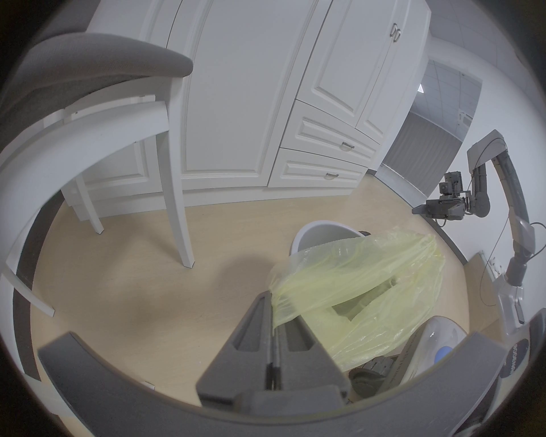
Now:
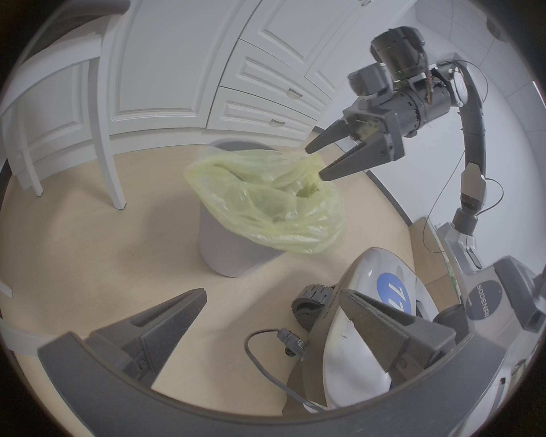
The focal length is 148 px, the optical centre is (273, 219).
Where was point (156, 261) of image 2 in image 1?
[224, 325]
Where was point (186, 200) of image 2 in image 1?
[252, 262]
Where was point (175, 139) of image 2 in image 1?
[238, 197]
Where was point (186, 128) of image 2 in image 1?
[249, 187]
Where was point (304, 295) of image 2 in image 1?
[364, 365]
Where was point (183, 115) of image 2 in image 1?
[247, 175]
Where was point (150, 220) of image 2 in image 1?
[219, 281]
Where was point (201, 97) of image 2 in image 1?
[263, 159]
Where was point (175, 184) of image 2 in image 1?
[240, 244]
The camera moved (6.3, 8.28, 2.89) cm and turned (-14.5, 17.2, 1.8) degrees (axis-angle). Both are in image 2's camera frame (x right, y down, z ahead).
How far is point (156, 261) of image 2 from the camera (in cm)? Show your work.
Same point in image 1: (224, 325)
Lens distortion: too large to triangulate
Depth ≈ 27.0 cm
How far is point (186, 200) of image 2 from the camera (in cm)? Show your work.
Same point in image 1: (252, 262)
Lens distortion: too large to triangulate
Depth ≈ 39.9 cm
